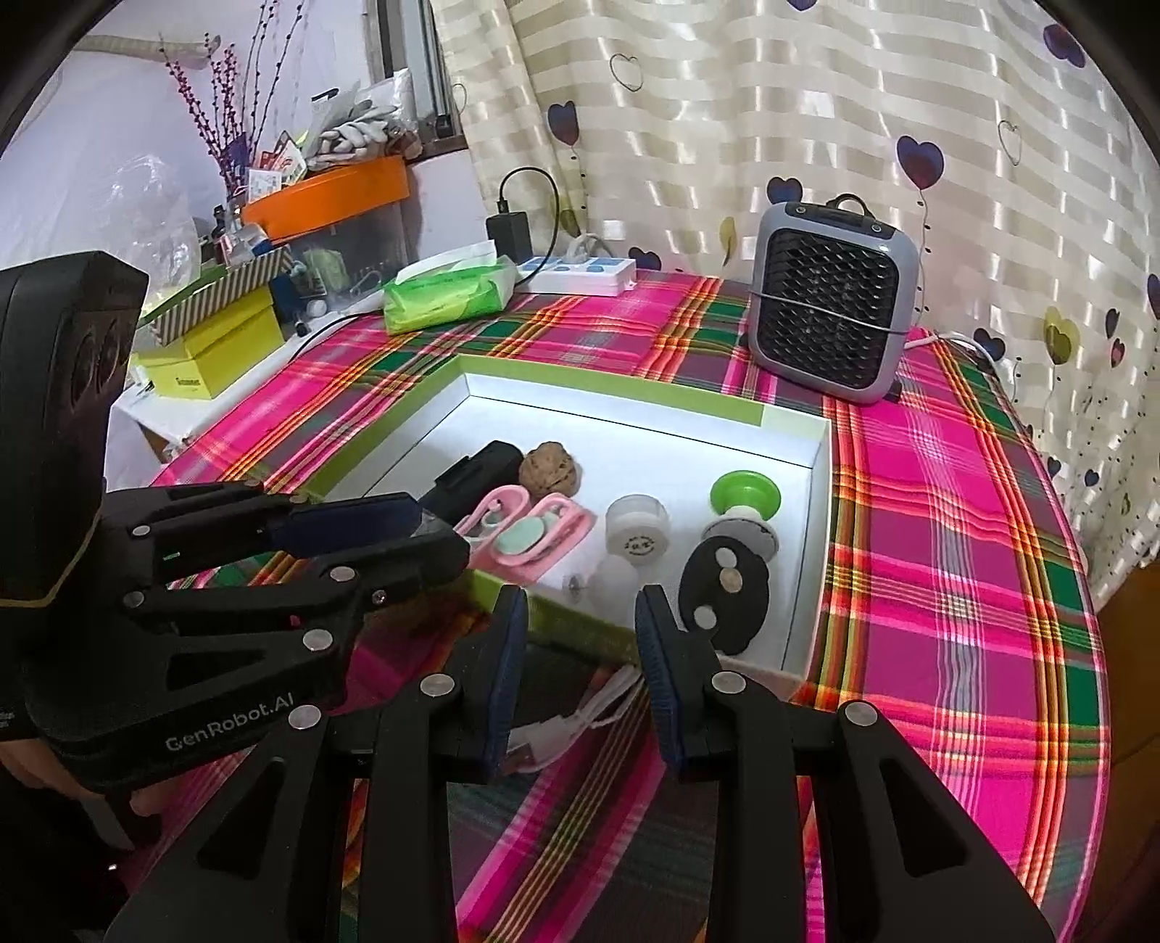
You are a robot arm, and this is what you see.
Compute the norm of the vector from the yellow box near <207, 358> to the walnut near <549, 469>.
19.6 inches
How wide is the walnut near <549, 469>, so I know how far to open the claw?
1.1 inches
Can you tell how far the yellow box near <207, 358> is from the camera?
15.3 inches
